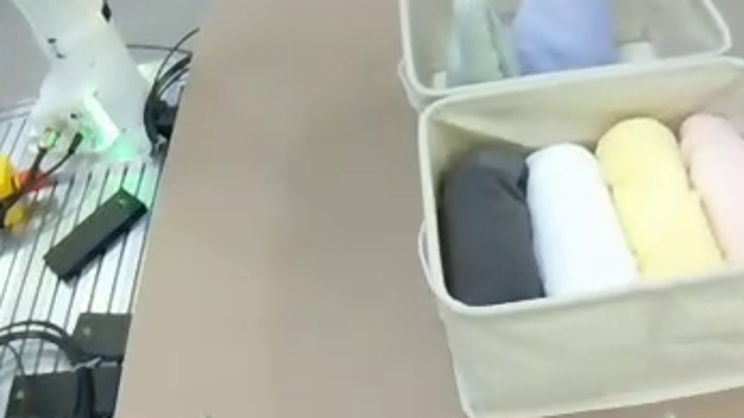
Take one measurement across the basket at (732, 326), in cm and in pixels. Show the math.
Physical size: about 26.4 cm
Opposite edges: (612, 70), (655, 401)
Apparent size = sqrt((655 - 612)^2 + (401 - 70)^2) = 334 px
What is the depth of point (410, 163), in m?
0.776
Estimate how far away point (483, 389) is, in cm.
54.3
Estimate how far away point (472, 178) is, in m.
0.621
